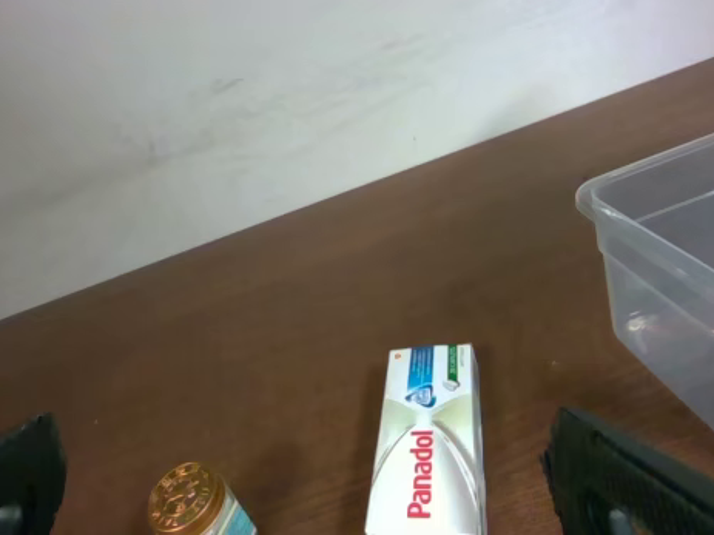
Quick one: left or right to line the gripper up with the box at (426,487)? -> right
Gripper needs to line up with the container at (193,506). Right or left? -> left
